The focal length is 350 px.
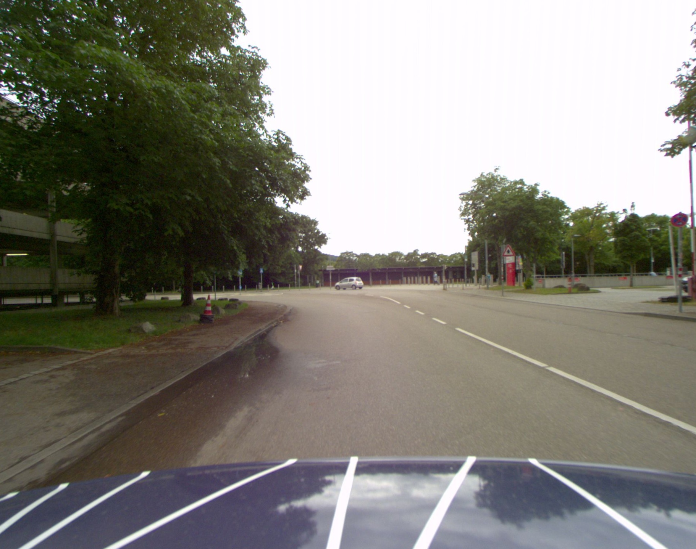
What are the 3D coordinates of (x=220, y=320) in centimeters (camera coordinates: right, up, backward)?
(-518, -188, -1428)

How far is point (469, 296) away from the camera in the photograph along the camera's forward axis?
2355 cm

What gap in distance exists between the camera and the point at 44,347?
781cm

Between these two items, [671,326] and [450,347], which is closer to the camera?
[450,347]

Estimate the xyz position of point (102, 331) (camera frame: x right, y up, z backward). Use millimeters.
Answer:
(-6974, -1618, -10015)

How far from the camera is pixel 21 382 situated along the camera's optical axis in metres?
5.79

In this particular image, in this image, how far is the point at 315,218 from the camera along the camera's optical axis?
66.1 meters

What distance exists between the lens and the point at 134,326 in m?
11.4

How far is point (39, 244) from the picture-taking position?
2250 cm

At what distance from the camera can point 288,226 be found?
1737 centimetres

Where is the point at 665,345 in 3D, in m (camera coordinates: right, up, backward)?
(6.55, -1.47, -6.98)

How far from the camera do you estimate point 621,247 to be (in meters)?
29.1

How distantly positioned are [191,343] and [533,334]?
8977mm

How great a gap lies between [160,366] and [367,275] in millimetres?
60733

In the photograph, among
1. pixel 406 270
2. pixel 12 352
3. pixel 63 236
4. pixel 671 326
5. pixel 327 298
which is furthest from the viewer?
pixel 406 270

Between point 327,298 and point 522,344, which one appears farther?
point 327,298

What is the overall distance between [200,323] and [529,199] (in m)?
22.0

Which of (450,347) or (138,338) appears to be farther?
(138,338)

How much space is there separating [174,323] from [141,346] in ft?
13.0

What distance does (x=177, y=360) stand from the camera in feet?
25.3

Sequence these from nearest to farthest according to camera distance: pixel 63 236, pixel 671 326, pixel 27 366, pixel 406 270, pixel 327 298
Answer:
pixel 27 366 → pixel 671 326 → pixel 63 236 → pixel 327 298 → pixel 406 270

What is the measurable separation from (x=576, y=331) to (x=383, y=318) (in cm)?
673

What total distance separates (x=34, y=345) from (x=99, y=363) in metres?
2.09
